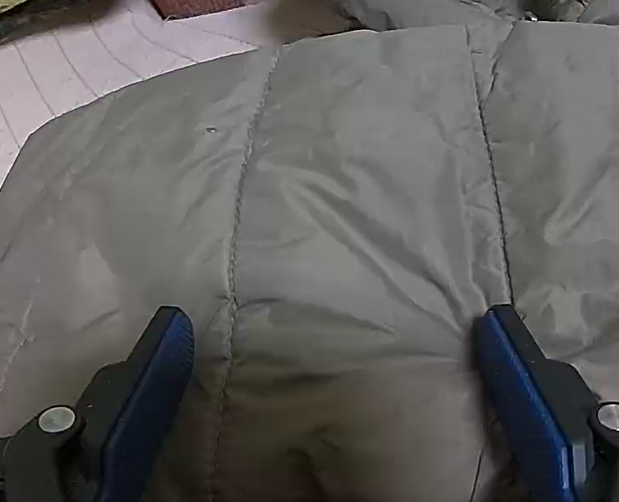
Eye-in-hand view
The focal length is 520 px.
Operator: Give the 3D distance separating the surface at x=138, y=154 and the surface at x=56, y=135. Measure in mm. Reply in plain English.
Robot: Somewhere around 62 mm.
Operator: As seen in the photo, which lies farther from the camera: the surface at x=56, y=135 or the surface at x=444, y=449? Reply in plain English.
Robot: The surface at x=56, y=135 is further away.
Operator: hey which is further back, the surface at x=272, y=116 or the surface at x=486, y=292
Reply in plain English.
Robot: The surface at x=272, y=116 is further.
Operator: What is the distance between the camera and the surface at x=138, y=154 in mm? Reply in plain English.
Robot: Somewhere near 164 mm.
